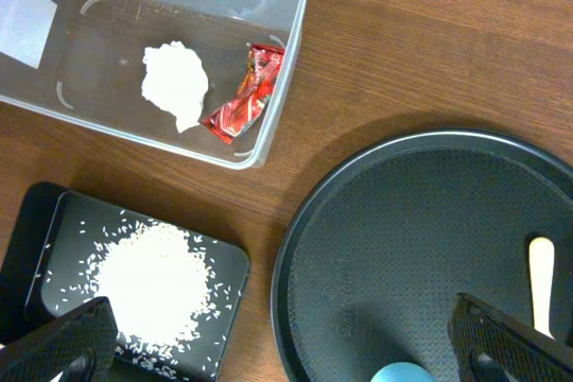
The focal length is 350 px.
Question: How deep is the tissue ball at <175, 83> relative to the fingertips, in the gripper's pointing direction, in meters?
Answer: 0.331 m.

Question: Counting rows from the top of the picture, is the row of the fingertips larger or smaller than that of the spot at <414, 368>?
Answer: Smaller.

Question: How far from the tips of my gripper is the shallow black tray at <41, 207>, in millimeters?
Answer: 426 mm.

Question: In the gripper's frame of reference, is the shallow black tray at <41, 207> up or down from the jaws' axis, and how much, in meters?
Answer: Down: 0.123 m.

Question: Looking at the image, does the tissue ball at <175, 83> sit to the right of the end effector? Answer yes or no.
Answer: No.

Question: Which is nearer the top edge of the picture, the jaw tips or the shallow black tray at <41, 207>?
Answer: The shallow black tray at <41, 207>.

